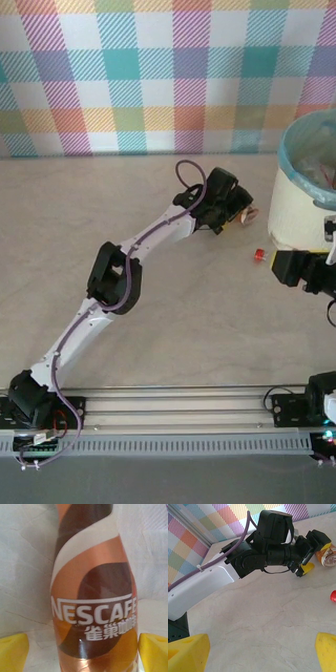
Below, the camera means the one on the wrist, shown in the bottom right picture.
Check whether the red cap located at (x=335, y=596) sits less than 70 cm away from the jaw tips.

yep

